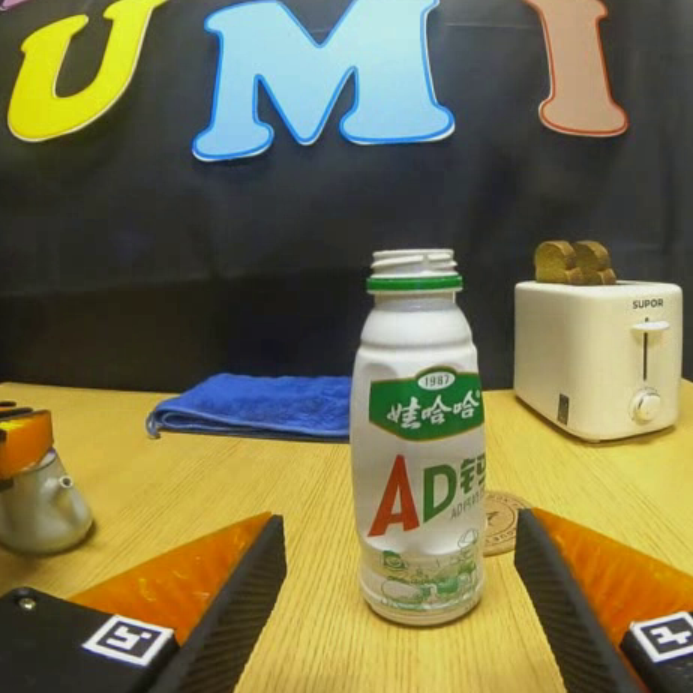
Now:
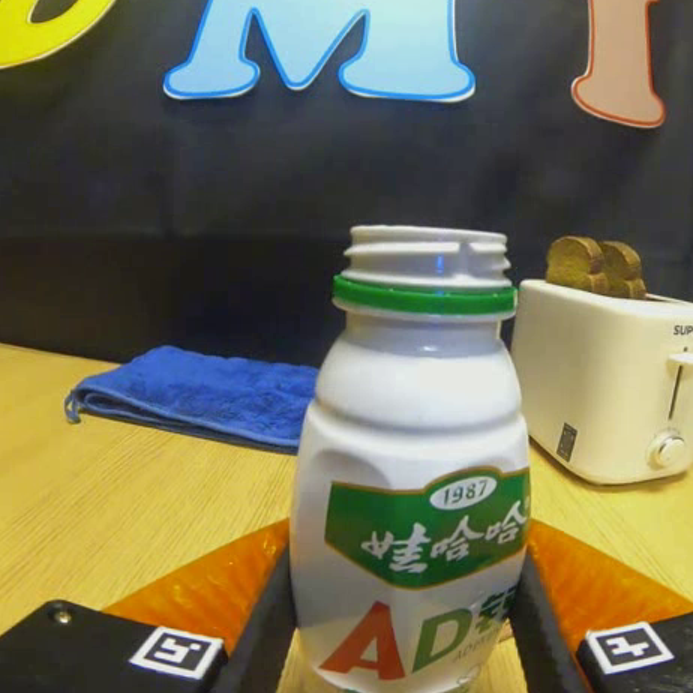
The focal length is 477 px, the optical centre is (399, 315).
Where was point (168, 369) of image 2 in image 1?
[228, 389]
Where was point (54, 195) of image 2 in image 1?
[106, 251]
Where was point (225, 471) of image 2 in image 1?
[288, 459]
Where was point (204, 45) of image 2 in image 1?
[221, 112]
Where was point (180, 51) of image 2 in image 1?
[201, 118]
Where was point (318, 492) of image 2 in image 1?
[361, 391]
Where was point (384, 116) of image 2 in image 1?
[383, 159]
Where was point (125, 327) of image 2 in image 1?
[182, 362]
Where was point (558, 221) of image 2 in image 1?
[543, 230]
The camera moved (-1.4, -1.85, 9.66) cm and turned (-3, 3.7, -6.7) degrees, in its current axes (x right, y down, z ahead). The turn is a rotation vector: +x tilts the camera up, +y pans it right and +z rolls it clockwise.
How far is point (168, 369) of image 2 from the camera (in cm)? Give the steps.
Same point in image 1: (228, 389)
Lens distortion: too large to triangulate
Depth by eye ≈ 48.1 cm
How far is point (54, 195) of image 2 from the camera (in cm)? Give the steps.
Same point in image 1: (106, 251)
Lens distortion: too large to triangulate
Depth by eye ≈ 48.7 cm
